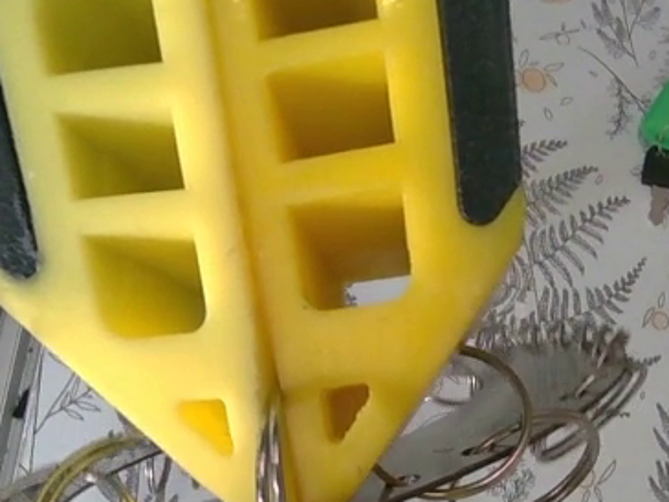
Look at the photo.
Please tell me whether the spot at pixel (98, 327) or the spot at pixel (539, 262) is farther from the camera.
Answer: The spot at pixel (539, 262).
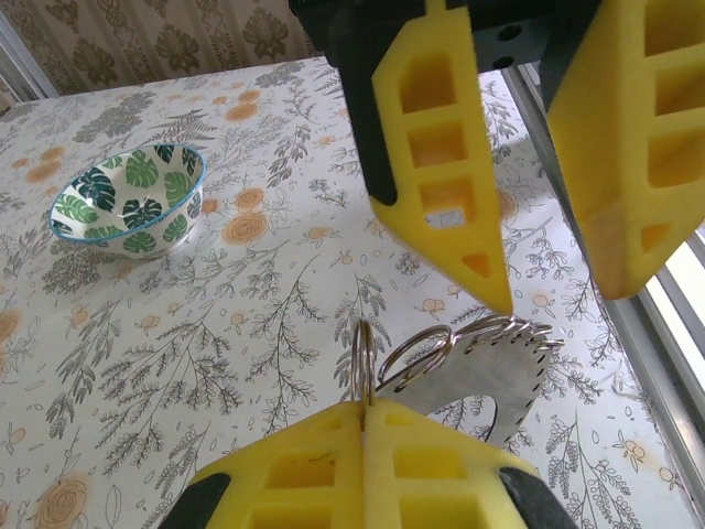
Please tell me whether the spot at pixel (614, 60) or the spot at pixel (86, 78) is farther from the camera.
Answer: The spot at pixel (86, 78).
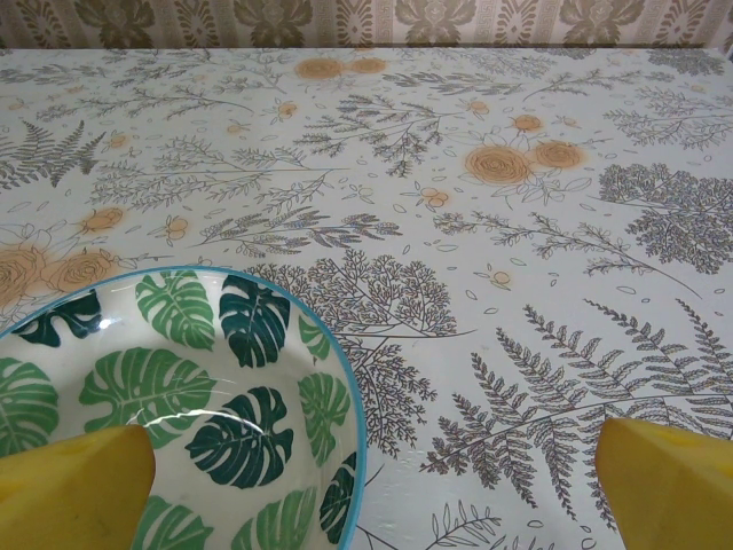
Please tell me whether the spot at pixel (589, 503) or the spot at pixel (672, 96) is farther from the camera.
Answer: The spot at pixel (672, 96).
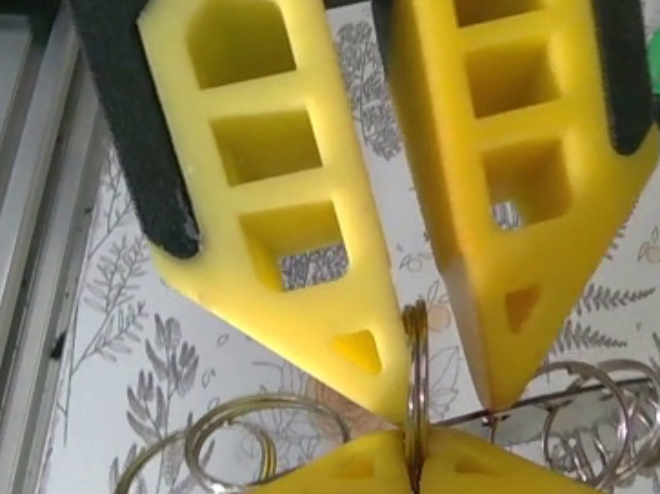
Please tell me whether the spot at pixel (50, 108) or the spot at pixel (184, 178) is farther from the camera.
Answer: The spot at pixel (50, 108).
